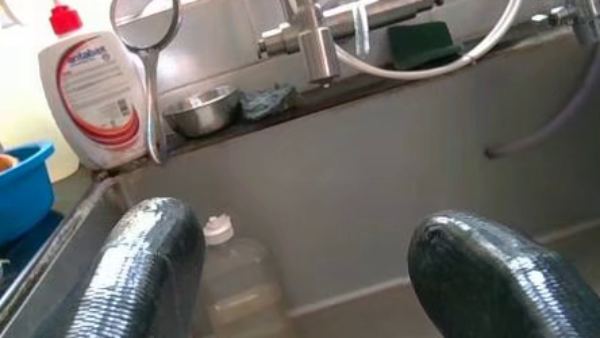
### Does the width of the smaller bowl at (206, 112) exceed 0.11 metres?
No.

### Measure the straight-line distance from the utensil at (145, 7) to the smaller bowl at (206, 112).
0.129 metres.

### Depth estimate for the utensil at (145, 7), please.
0.558 metres.

